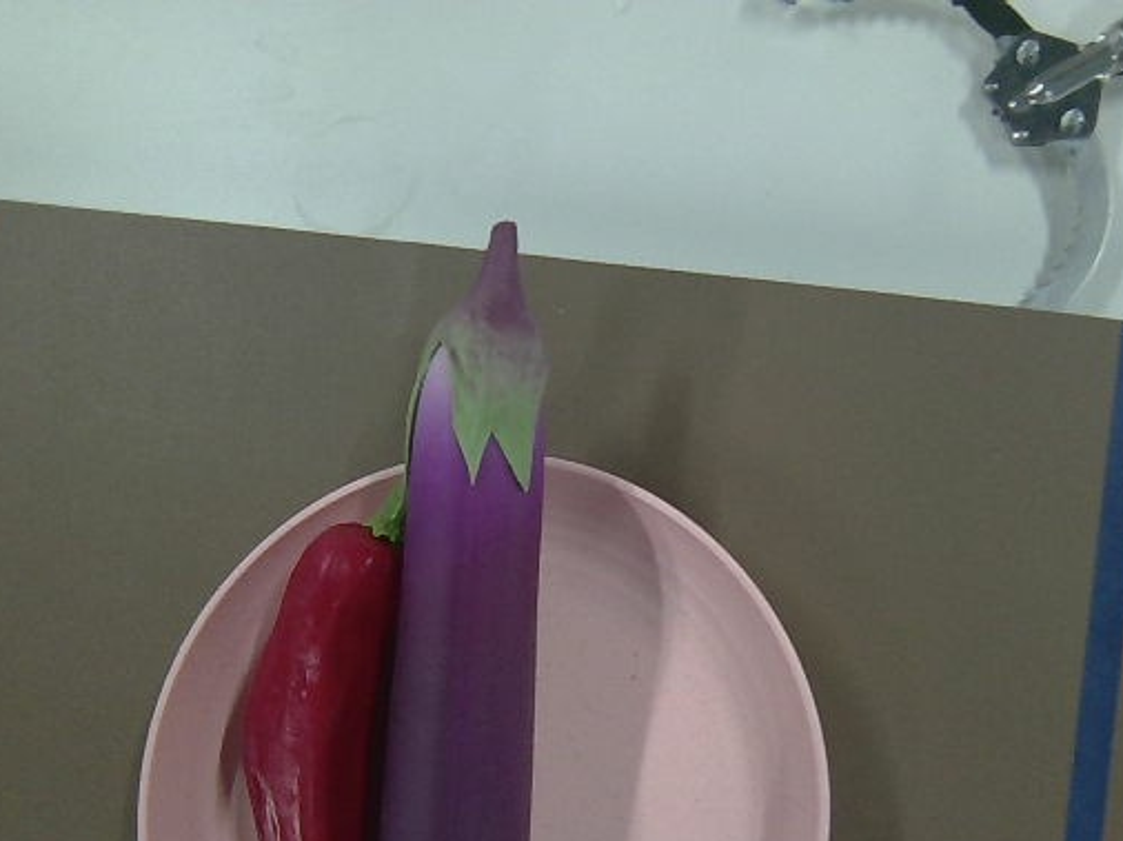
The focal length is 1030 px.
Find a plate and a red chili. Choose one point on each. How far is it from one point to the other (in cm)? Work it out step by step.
Plate: at (680, 831), depth ≈ 30.5 cm
Red chili: at (316, 704), depth ≈ 29.3 cm
Difference across the image ≈ 11.1 cm
Depth difference = 30.5 − 29.3 = 1.2 cm
Total distance = √(difference across the image² + depth difference²) = √(11.1² + 1.2²) = 11.2 cm
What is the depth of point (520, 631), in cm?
28.4
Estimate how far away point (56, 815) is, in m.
0.336
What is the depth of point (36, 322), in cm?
36.8
